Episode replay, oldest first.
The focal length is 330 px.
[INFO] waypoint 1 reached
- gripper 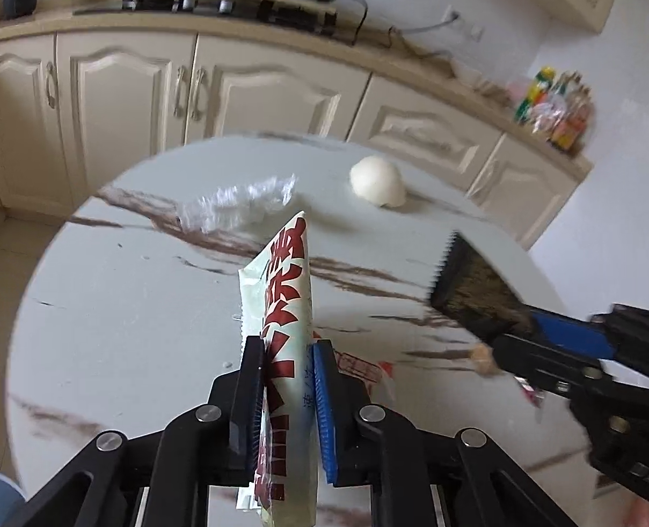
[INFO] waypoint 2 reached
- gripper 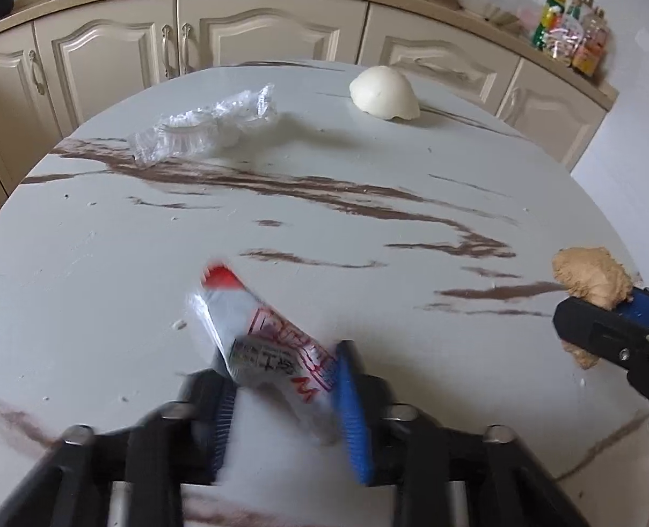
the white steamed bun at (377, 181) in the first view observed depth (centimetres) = 33.6
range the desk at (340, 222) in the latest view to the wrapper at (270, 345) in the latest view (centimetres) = 9.3
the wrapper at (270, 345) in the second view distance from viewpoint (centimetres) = 10.4
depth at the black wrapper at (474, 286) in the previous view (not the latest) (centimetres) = 13.7
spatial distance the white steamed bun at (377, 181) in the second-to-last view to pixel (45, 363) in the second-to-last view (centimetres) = 32.6
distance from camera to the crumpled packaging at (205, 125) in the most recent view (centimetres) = 16.8
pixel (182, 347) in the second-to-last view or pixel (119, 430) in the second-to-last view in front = pixel (119, 430) in the second-to-last view
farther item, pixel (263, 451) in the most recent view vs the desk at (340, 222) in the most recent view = desk at (340, 222) in the most recent view
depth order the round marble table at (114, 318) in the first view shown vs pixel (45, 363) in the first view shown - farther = round marble table at (114, 318) in the first view shown
